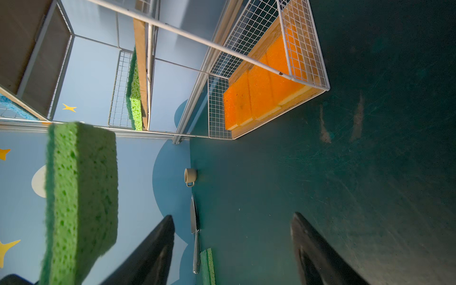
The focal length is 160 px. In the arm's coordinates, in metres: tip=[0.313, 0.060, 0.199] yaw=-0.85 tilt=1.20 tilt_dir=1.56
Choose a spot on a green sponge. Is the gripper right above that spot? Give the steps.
Green sponge: at (81, 164)
Where the gripper would land: (378, 200)
Offset right in the picture ~ -0.082 m
Offset up in the picture ~ 0.034 m
Picture right, in the arm's axes = (cos(yaw), sin(yaw)) = (cos(-0.85), sin(-0.85)) = (0.660, -0.751)
Picture up, in the arm's axes = (-sin(yaw), cos(yaw)) = (0.751, 0.660)
Move = offset right * picture right + offset up * picture up = -0.082 * (0.660, -0.751) + 0.034 * (0.751, 0.660) = (-0.029, 0.084) m
Goal = tip + move = (0.313, 0.060) + (-0.029, 0.084) = (0.284, 0.144) m
Distance to move = sqrt((-0.029)**2 + 0.084**2) = 0.089 m
Lined up (within 0.02 m)? 0.089 >= 0.02, so no
